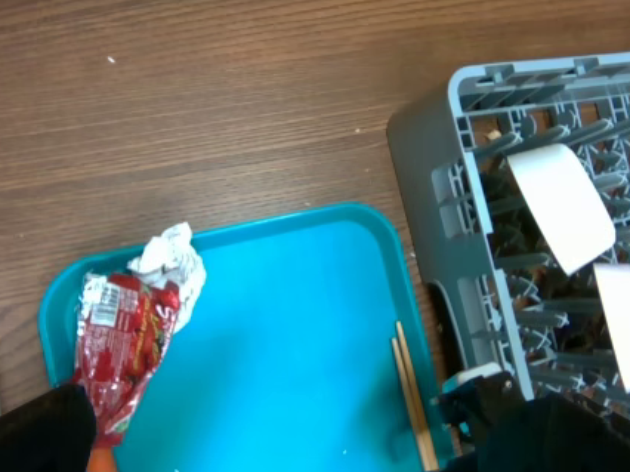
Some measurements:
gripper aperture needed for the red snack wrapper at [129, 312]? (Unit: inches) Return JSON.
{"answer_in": 2.3}
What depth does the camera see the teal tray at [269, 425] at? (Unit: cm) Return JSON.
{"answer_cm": 40.4}
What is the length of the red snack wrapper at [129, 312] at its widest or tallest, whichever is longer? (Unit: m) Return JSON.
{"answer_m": 0.124}
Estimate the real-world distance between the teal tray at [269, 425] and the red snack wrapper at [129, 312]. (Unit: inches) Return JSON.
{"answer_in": 5.9}
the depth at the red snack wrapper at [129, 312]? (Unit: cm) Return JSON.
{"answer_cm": 35.4}
